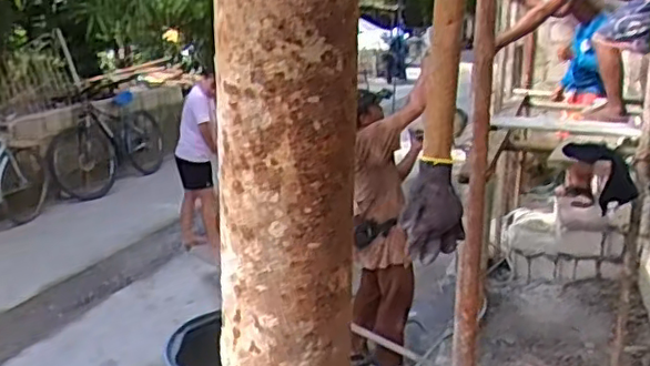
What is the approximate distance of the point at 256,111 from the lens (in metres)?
0.21

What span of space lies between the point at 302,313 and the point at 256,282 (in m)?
0.02

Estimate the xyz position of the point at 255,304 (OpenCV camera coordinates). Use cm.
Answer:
(-2.3, 4.0, 23.0)

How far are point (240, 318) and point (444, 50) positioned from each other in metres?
0.84

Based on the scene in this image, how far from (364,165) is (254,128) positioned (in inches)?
103.27

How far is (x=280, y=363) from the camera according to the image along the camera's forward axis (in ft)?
0.77

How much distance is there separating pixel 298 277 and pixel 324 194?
1.13 inches

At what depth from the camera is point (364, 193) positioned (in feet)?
9.56

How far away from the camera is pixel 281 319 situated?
0.23 meters

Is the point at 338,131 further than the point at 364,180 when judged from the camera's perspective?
No

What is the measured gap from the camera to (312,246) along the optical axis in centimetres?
22.6

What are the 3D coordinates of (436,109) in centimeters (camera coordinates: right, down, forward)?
(16.8, -11.1, 104.1)

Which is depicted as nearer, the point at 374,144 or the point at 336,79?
the point at 336,79

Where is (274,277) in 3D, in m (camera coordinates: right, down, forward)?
(-0.017, 0.031, 0.226)

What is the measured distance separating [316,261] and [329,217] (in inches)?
0.59

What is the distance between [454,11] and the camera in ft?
3.27

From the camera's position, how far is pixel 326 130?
0.22m

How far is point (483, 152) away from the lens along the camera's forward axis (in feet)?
5.87

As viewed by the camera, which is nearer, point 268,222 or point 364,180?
point 268,222

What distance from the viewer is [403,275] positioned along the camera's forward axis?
293.3 centimetres

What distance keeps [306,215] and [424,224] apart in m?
0.87

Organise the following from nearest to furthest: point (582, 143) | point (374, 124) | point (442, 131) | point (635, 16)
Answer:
point (442, 131) → point (582, 143) → point (635, 16) → point (374, 124)

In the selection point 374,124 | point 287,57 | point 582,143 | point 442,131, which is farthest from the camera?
point 374,124
